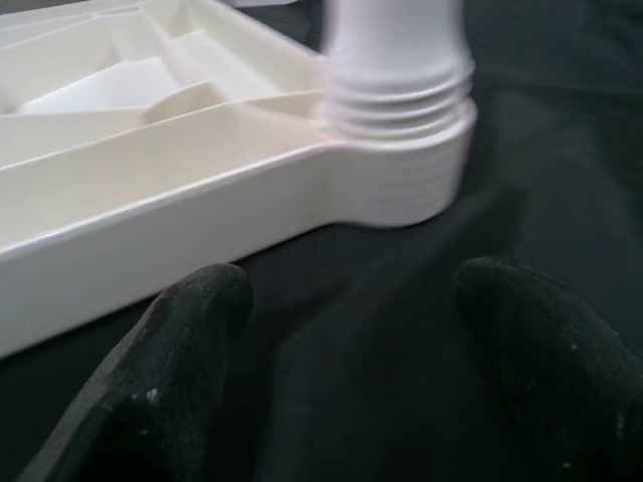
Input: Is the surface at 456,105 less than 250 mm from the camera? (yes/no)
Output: yes
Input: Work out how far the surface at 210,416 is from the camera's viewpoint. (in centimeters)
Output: Its depth is about 7.4 cm.
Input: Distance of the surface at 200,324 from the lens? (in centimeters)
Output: It's 7.2 cm away.
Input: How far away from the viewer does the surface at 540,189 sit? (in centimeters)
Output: The camera is 15.3 cm from the surface at 540,189.
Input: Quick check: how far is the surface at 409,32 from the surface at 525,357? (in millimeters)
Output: Somewhere around 86 mm.
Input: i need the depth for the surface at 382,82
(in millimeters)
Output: Close to 113 mm.
